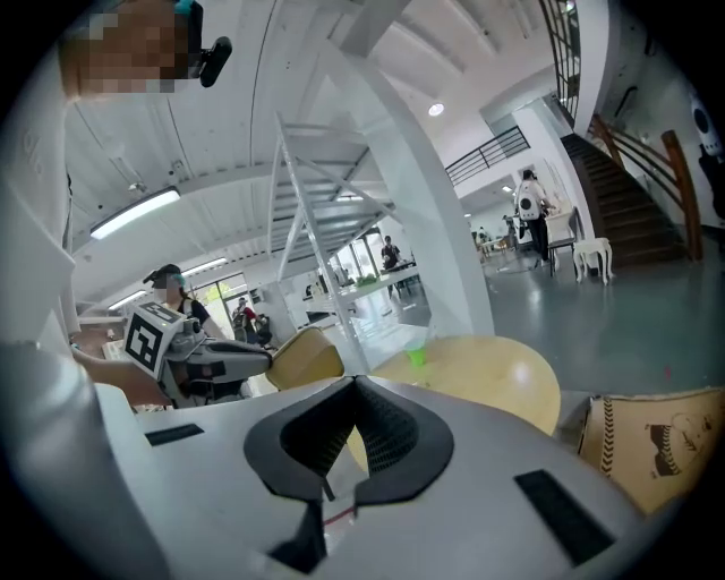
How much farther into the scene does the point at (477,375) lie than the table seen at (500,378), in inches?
2.3 inches.

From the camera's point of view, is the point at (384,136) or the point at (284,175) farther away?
The point at (284,175).

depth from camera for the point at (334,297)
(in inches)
25.9 inches.

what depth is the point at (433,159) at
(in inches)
28.0 inches.

